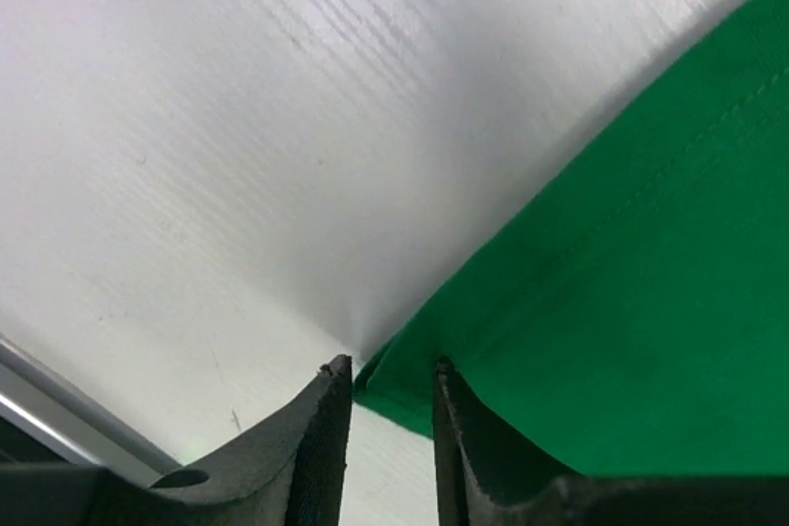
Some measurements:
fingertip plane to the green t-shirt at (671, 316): 0.2 inches.
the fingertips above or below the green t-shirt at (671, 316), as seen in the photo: Below.
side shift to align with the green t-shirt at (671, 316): Right: 2.6 inches.
